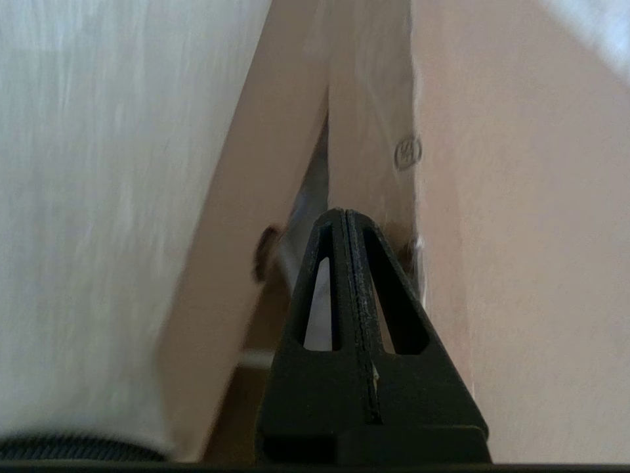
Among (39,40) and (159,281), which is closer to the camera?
(39,40)

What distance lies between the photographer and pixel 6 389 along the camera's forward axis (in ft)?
0.988

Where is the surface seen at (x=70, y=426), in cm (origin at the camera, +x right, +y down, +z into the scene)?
(-20.0, 15.4, 33.5)

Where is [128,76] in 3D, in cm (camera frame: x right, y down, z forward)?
(-11.7, -10.0, 26.1)

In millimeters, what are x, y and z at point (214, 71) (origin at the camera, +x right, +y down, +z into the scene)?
(-68, -111, 283)

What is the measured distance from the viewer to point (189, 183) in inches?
11.93

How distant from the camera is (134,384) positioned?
1.135 ft

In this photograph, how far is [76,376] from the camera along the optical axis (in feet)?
1.056

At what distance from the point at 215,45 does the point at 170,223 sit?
12.7 centimetres

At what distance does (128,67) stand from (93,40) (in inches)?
0.92

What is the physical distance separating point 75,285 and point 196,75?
0.170 metres

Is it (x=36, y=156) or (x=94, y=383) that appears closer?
(x=36, y=156)

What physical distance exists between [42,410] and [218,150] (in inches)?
9.64

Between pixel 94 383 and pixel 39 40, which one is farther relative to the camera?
pixel 94 383

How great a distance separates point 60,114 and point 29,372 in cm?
19.1

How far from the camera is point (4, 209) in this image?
0.845ft

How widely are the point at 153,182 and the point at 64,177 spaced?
0.178ft

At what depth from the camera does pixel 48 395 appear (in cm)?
31.8

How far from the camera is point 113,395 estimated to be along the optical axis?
34.1 cm

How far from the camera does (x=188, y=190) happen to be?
30.4cm

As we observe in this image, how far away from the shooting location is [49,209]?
0.269 meters
